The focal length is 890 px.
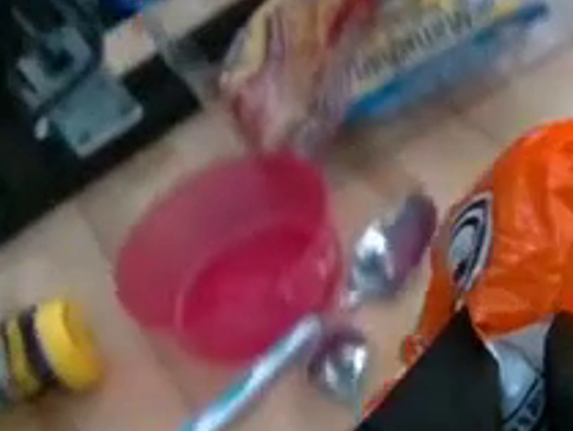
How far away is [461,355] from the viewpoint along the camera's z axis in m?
0.088

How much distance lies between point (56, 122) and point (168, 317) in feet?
0.746

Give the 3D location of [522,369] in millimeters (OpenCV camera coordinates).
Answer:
(26, 17, 94)

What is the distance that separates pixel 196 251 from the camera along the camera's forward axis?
0.494 m

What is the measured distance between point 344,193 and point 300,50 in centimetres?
8.6

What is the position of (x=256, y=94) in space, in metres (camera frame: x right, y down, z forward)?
(-0.015, -0.071, 0.535)

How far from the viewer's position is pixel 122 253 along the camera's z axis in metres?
0.494

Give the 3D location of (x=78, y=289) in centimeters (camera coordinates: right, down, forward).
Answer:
(-12.0, 4.4, 56.2)

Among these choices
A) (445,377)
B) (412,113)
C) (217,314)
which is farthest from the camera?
(412,113)

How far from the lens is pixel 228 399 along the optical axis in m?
0.439

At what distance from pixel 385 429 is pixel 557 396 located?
0.020 meters

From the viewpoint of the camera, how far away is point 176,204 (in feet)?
1.655

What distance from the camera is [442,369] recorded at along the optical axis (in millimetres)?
85

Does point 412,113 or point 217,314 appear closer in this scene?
point 217,314

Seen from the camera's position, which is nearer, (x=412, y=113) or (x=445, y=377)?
(x=445, y=377)

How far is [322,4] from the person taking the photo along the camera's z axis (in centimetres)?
50.6

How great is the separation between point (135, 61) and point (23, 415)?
1.021 feet

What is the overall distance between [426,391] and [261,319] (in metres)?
0.386

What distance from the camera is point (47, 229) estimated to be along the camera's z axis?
0.620 meters

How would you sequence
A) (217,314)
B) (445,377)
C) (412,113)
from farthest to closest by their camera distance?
(412,113), (217,314), (445,377)

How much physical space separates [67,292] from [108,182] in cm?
9.5

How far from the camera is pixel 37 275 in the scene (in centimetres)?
58.8
